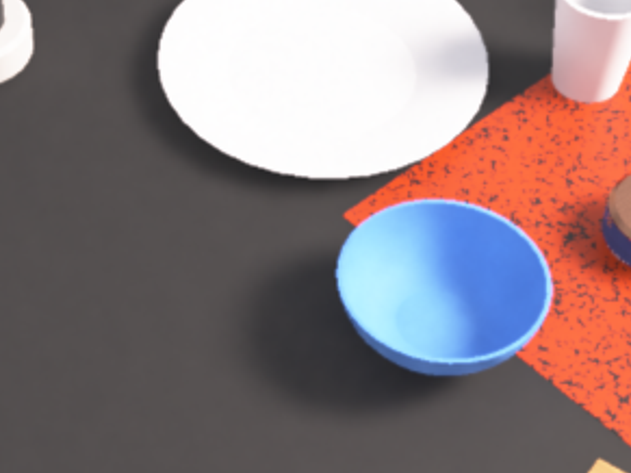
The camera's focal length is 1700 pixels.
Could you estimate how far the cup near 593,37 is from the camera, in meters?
The range from the camera to the cup near 593,37 is 1.33 metres.
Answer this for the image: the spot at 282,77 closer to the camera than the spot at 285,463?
No
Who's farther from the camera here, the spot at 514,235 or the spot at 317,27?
In this photo, of the spot at 514,235 and the spot at 317,27, the more distant one is the spot at 317,27.
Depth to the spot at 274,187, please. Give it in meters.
The distance between the lens and the spot at 274,187 is 1.32 metres.
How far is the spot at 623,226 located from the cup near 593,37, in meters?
Measured in 3D, the distance from the spot at 623,226 to the cup near 593,37 is 0.16 metres.
